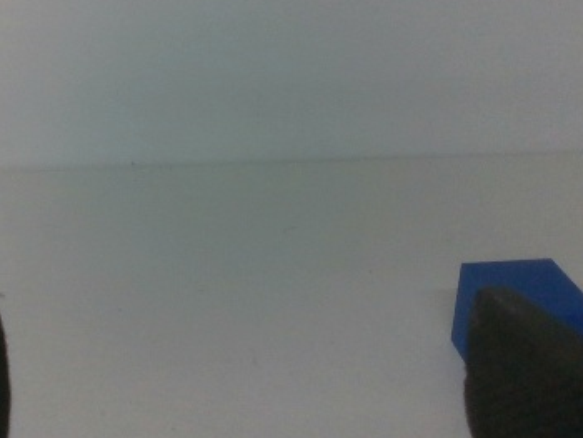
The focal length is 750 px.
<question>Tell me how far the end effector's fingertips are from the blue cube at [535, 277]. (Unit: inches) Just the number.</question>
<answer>12.7</answer>
